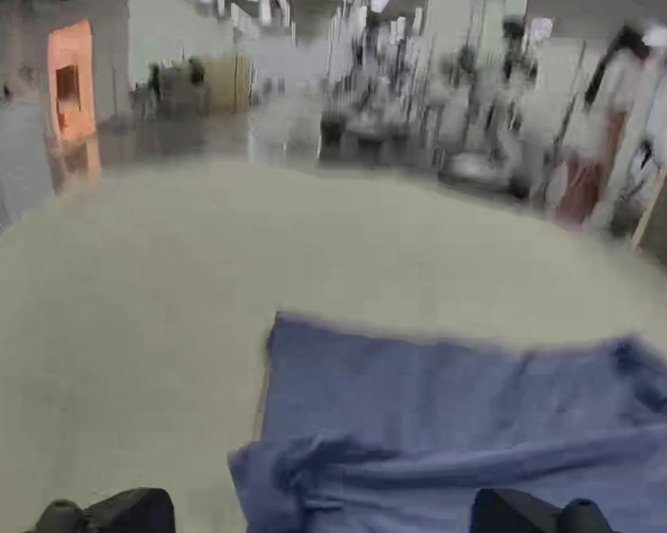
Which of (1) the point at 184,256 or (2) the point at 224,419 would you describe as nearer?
(2) the point at 224,419

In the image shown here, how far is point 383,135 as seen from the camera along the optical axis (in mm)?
3580

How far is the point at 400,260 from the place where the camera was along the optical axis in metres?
0.516

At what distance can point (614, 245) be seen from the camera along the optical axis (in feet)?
3.297

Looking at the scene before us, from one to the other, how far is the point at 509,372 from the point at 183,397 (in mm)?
328

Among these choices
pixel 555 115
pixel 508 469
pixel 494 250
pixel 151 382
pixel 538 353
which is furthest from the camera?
pixel 555 115

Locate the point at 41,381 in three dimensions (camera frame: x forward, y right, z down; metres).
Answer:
(0.230, -0.287, 0.094)

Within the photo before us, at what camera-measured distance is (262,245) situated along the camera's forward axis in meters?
0.502

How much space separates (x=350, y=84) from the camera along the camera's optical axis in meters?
3.495

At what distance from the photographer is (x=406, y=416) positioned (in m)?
0.259

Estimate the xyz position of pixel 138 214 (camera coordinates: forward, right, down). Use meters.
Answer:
(0.586, -0.375, -0.118)

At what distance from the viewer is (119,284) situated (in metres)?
0.381

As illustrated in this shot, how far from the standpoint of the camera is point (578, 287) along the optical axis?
571 mm

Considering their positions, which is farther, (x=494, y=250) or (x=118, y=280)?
(x=494, y=250)

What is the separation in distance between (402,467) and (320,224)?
454 millimetres

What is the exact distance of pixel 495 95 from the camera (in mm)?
2079

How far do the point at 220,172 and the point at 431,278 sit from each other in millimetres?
634

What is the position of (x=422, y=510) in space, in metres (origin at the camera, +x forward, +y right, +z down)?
(0.184, 0.065, 0.166)

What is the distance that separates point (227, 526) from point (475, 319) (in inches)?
14.44

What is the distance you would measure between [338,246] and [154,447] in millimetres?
393

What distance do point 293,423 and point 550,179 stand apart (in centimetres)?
372.5

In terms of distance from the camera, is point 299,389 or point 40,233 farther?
point 40,233

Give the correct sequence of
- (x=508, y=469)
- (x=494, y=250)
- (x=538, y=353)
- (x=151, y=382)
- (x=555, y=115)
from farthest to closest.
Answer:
(x=555, y=115) → (x=494, y=250) → (x=538, y=353) → (x=151, y=382) → (x=508, y=469)
